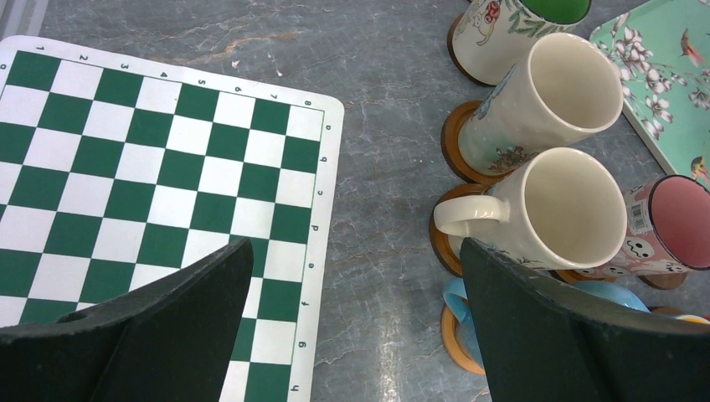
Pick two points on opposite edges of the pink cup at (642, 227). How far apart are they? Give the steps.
True size ~ 8.5 cm
Opposite edges: (640, 186), (645, 275)
Size in the image = sqrt((645 - 640)**2 + (275 - 186)**2) = 89 px
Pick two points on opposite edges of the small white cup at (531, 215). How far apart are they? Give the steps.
True size ~ 7.6 cm
Opposite edges: (511, 174), (558, 269)
Size in the image = sqrt((558 - 511)**2 + (269 - 174)**2) = 106 px
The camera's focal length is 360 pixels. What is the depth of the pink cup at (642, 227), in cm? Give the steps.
Distance = focal length * true size / size in the image = 360 * 8.5 / 89 = 34.4 cm
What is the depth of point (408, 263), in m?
0.379
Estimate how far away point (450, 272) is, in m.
0.385
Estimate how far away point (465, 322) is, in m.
0.319
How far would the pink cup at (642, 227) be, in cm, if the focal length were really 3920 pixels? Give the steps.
Distance = focal length * true size / size in the image = 3920 * 8.5 / 89 = 374.4 cm
